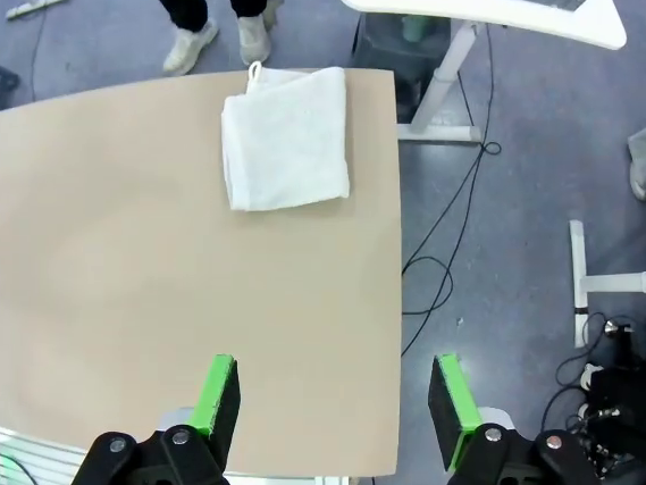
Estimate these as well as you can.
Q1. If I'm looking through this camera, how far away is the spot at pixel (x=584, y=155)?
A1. about 1.48 m

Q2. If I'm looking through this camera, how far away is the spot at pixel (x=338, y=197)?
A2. about 0.54 m

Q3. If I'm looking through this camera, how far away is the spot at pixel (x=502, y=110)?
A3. about 1.50 m

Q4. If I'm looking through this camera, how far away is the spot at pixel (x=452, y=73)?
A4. about 0.99 m

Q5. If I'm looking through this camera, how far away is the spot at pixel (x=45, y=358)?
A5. about 0.54 m

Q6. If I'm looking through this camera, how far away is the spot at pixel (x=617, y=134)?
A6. about 1.49 m

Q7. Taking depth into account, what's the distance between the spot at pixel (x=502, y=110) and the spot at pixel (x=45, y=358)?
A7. about 1.68 m

